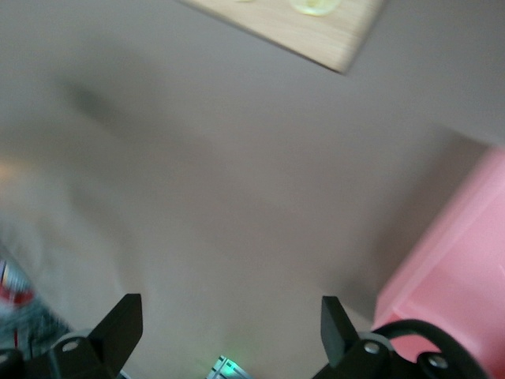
Relative to the camera, the pale wooden board at (330, 39) sits at a depth of 45.9 centimetres.
In image space, the end effector points at the pale wooden board at (330, 39) after moving up.
In the left-right direction, the pale wooden board at (330, 39) is displaced from the claw by 12.8 centimetres right.
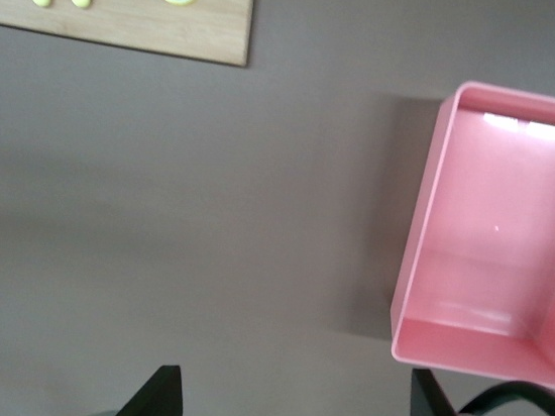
Relative to the camera, the pale wooden board at (207, 29) sits at a depth of 46.0 centimetres.
In image space, the end effector points at the pale wooden board at (207, 29) after moving up.
In the left-right direction, the pale wooden board at (207, 29) is displaced from the claw by 12.6 centimetres left.
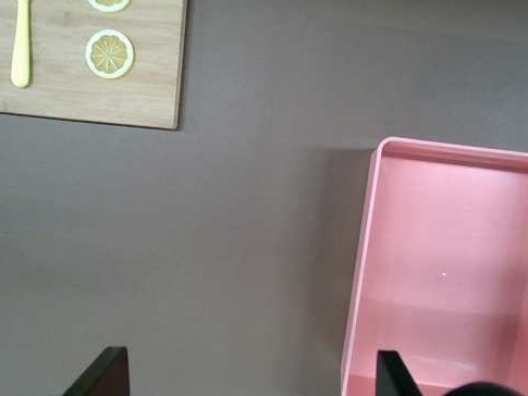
Relative to the camera, the pink tub at (480, 246) sits at a depth of 52.8 centimetres.
In the left-right direction, the pink tub at (480, 246) is displaced from the claw by 26.2 centimetres right.
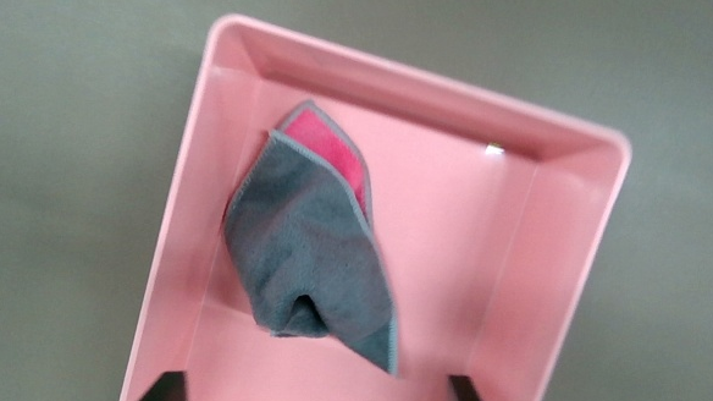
Relative to the camera, the pink tub at (497, 187) sits at a depth of 36.1 centimetres.
In the left-right direction, the pink tub at (497, 187) is displaced from the claw by 12.4 centimetres right.
